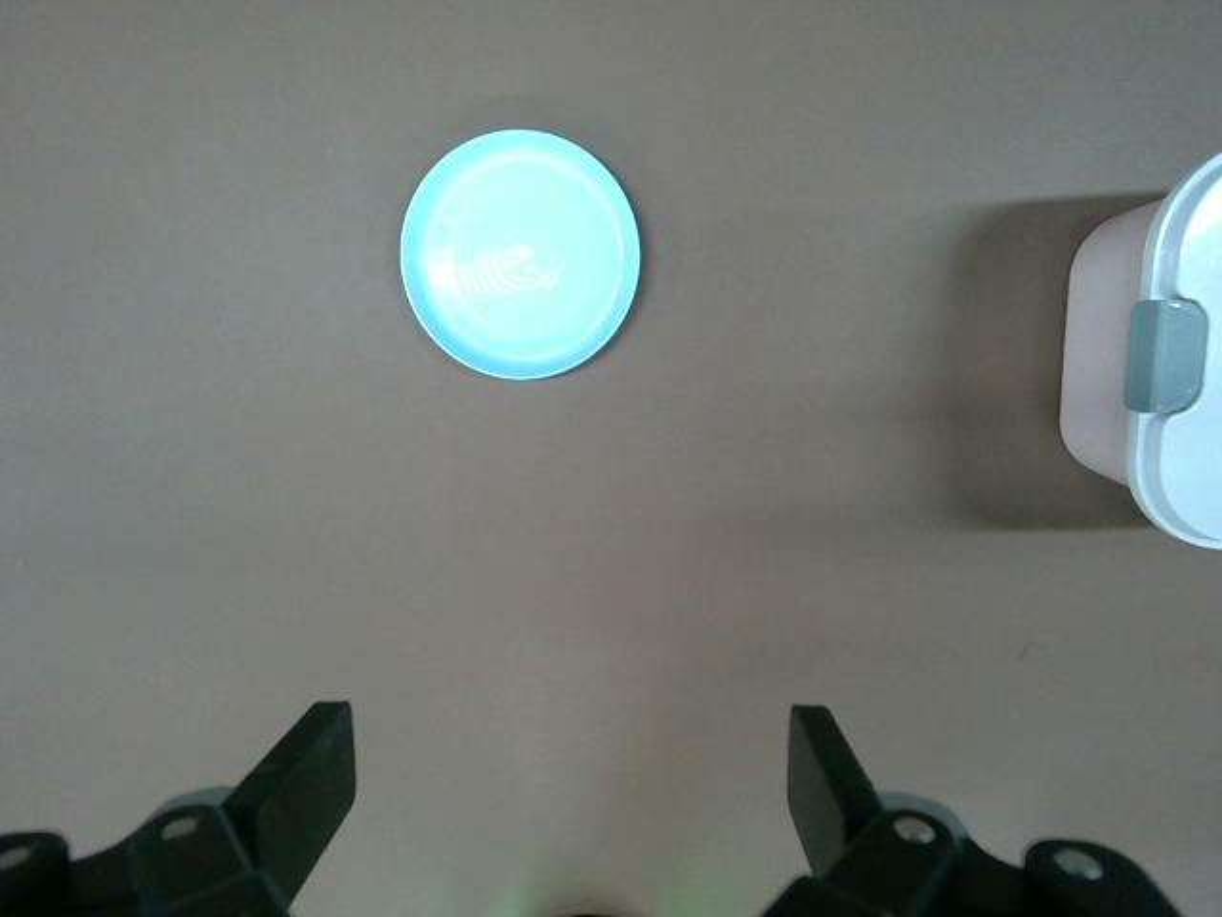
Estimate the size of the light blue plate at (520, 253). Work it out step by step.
True span: about 18.6 cm
Opposite edges: (520, 130), (520, 379)
Span in pixels = 379 - 130 = 249 px
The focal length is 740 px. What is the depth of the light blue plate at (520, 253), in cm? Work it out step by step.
Distance from the camera = focal length * true span / span in pixels = 740 * 18.6 / 249 = 55.3 cm
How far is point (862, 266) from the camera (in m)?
0.570
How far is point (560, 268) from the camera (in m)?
0.576
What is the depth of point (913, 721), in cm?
63.8
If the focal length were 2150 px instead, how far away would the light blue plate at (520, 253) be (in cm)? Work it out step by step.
Distance from the camera = focal length * true span / span in pixels = 2150 * 18.6 / 249 = 160.6 cm
